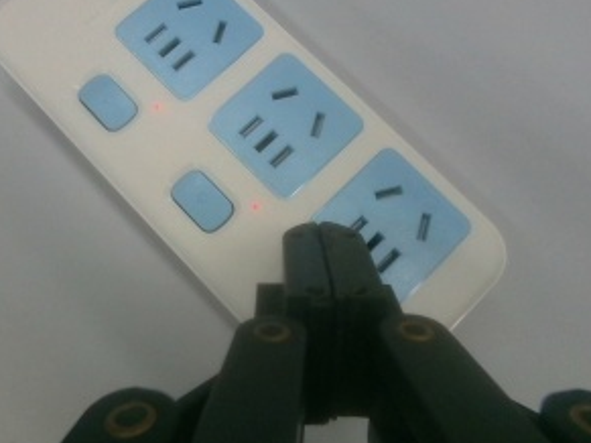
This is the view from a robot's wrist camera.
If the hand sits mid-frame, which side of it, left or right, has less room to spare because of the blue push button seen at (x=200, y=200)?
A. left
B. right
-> A. left
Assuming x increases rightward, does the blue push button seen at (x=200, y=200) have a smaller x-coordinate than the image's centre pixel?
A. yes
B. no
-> A. yes
